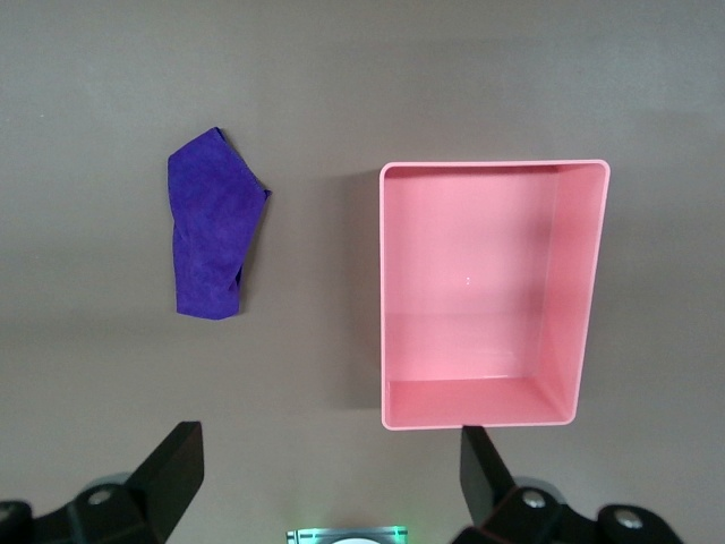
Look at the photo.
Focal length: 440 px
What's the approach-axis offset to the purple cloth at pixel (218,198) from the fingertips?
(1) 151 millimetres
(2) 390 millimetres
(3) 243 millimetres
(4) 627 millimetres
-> 2
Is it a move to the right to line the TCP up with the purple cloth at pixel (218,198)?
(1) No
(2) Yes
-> 1
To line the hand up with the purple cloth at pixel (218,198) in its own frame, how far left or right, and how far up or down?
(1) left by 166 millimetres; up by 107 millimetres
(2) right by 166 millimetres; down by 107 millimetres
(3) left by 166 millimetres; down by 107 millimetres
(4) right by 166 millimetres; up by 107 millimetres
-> 1
